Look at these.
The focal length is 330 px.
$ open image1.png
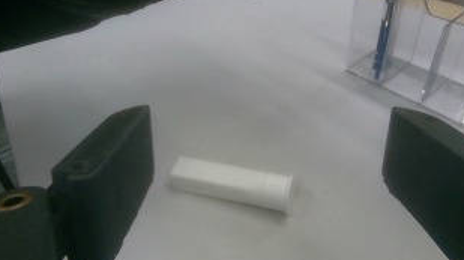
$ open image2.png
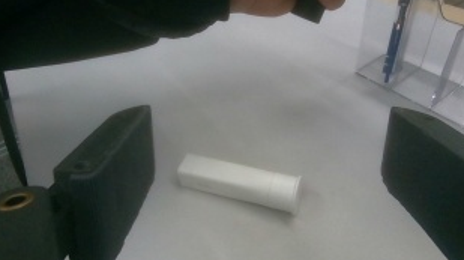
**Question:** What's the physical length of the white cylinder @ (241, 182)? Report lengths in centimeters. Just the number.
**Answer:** 8.9

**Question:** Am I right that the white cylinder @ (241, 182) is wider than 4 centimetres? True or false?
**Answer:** false

